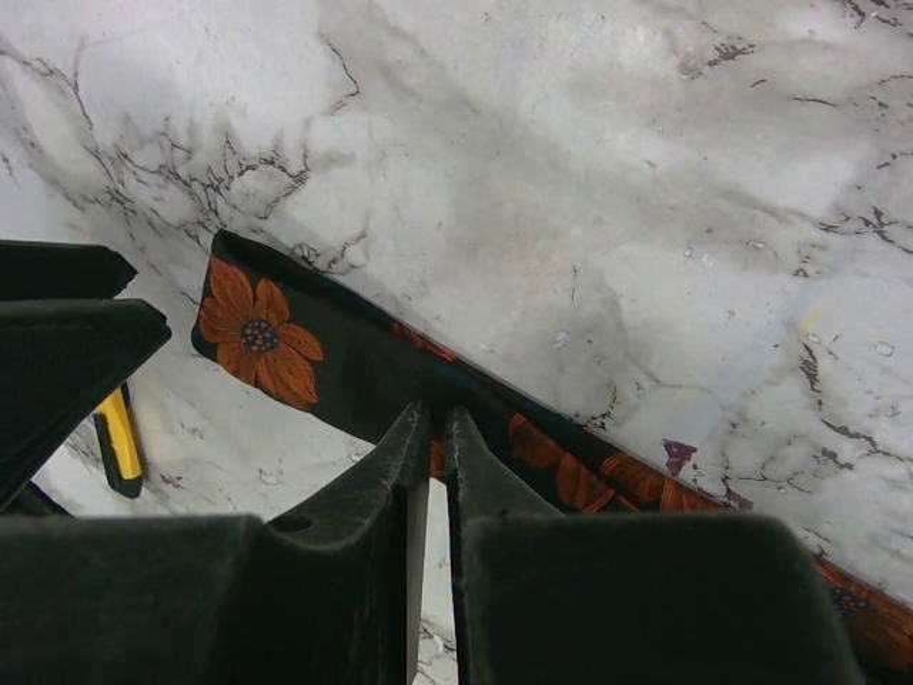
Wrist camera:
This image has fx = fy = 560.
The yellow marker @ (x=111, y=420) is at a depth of 8.6 in.
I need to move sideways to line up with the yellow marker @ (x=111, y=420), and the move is 5.2 in left.
